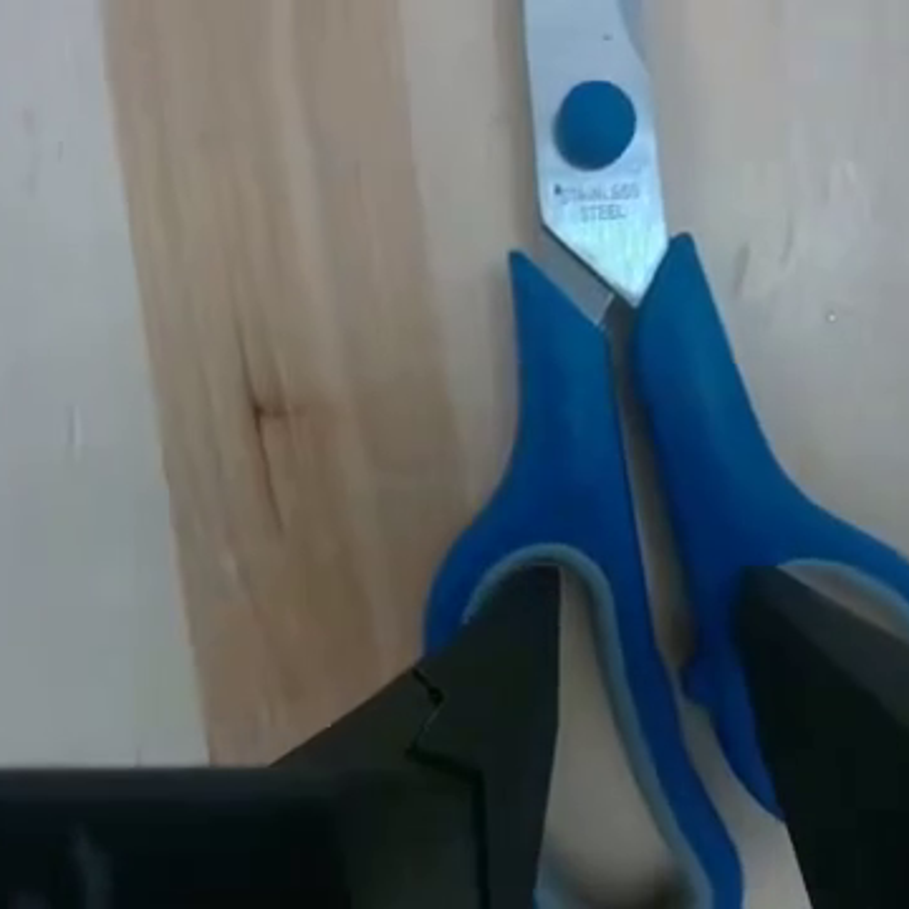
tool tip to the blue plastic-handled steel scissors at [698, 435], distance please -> 2.3 cm.
